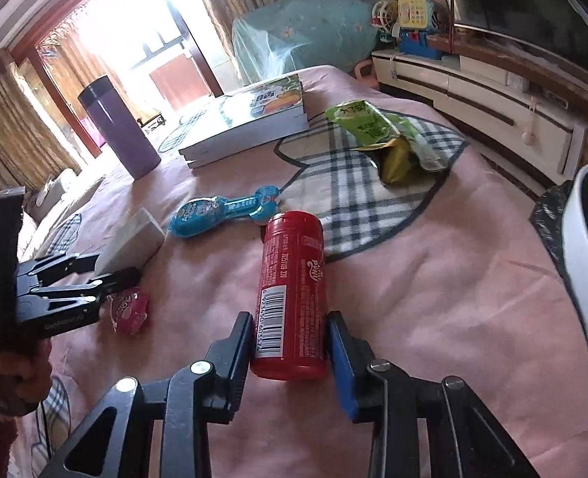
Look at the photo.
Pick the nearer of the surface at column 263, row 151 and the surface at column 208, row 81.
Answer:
the surface at column 263, row 151
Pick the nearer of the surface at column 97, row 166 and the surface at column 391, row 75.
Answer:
the surface at column 391, row 75
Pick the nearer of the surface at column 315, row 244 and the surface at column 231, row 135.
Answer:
the surface at column 315, row 244
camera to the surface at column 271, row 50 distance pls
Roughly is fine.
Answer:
1272 millimeters
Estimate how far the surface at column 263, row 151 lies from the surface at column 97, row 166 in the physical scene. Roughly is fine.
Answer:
1878 millimeters
